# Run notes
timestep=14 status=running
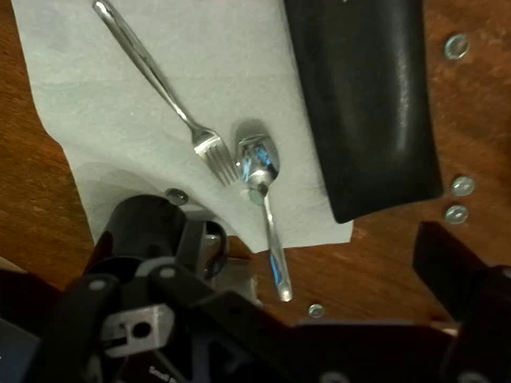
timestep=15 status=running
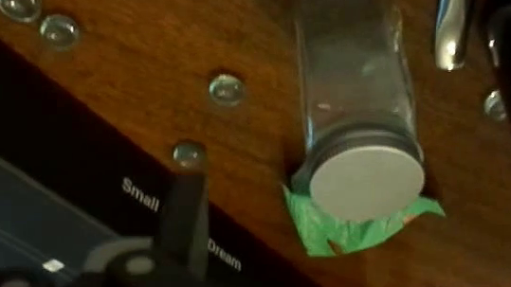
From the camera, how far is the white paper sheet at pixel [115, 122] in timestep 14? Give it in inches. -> 13.2 inches
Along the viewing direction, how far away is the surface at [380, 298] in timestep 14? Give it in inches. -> 17.9 inches
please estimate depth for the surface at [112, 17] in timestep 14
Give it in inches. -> 11.8 inches
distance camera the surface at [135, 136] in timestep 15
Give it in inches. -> 14.9 inches
